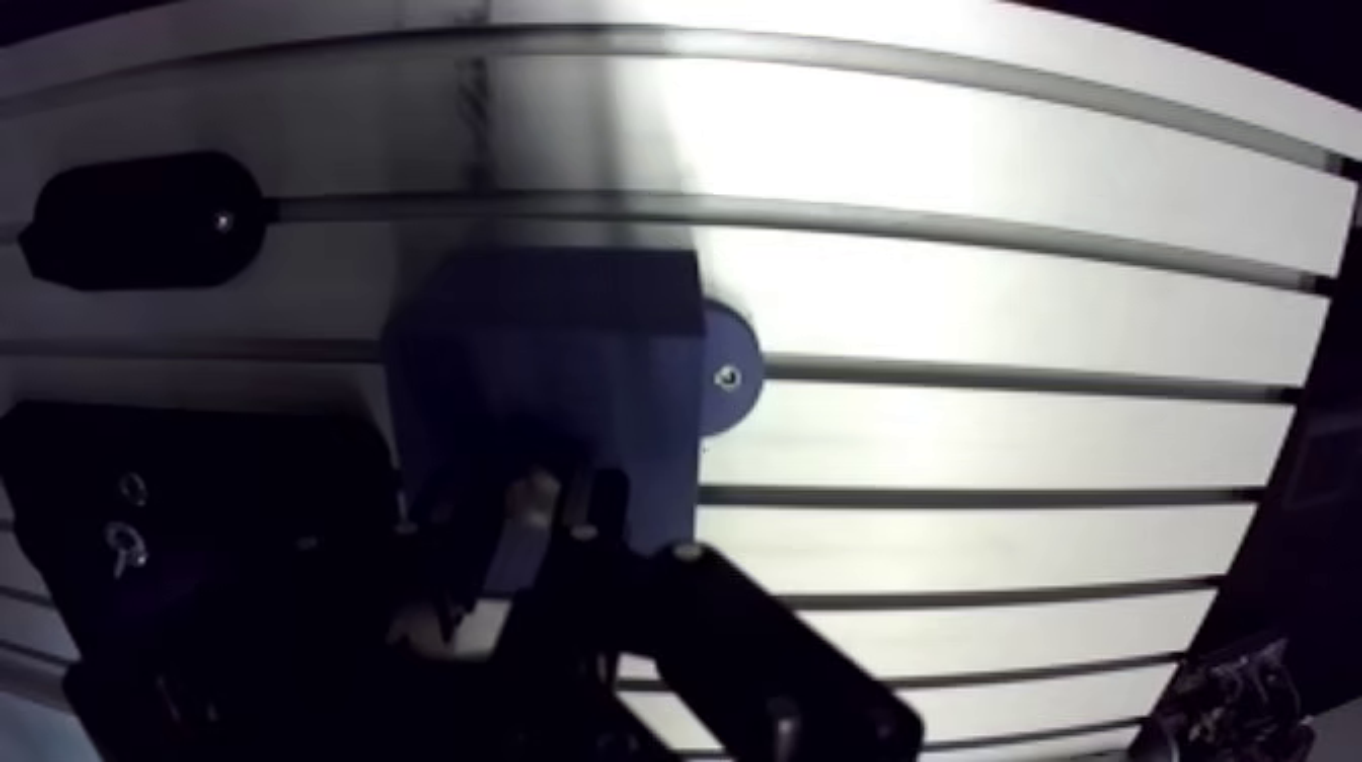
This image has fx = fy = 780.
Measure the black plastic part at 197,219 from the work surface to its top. 1.9 cm
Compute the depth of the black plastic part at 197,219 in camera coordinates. 21.3 cm
